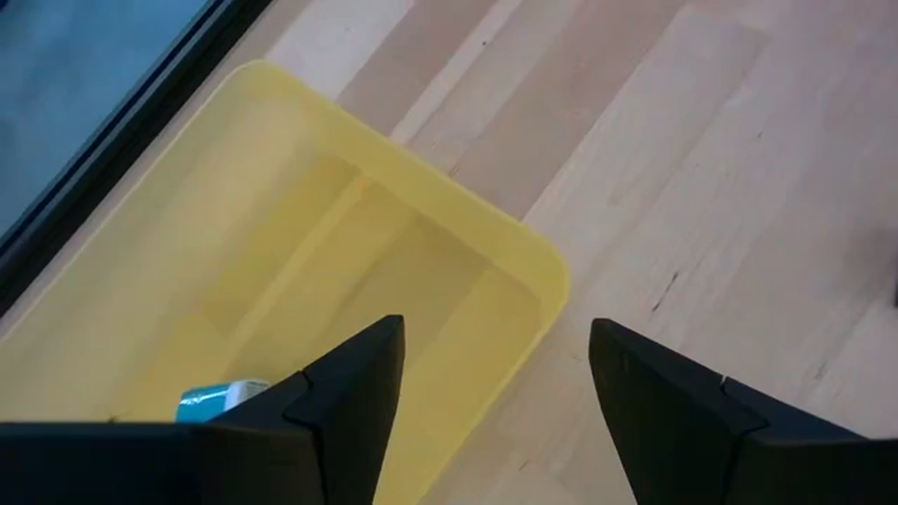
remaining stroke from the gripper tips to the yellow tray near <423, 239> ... 13 centimetres
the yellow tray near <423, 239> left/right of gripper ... left
